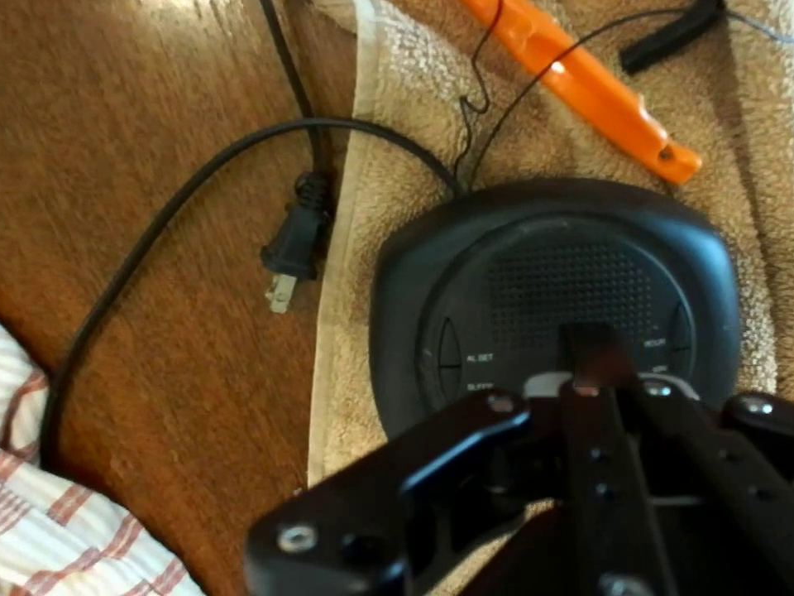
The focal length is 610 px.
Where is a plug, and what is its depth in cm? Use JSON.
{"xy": [289, 253], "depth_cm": 22.2}
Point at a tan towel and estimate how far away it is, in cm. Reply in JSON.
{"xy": [793, 114], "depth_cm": 21.5}
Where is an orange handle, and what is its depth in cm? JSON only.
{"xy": [580, 81], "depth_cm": 20.7}
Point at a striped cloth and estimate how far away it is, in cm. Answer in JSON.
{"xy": [35, 536], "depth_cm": 23.0}
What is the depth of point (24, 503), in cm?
23.0
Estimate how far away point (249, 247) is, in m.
0.24
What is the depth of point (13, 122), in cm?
22.1
